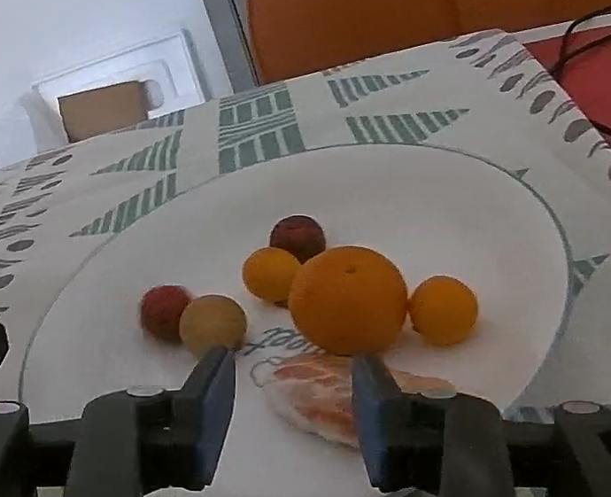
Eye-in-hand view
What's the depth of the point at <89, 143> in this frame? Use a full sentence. From where the picture was taken, the point at <89, 143> is about 53.4 cm away.
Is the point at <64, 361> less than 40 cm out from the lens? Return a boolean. True
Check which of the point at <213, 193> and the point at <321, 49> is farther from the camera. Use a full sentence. In terms of distance to the camera, between the point at <213, 193> and the point at <321, 49> the larger belongs to the point at <321, 49>.
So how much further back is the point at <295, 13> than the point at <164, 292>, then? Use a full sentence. From the camera, the point at <295, 13> is more distant than the point at <164, 292> by 40.4 cm.
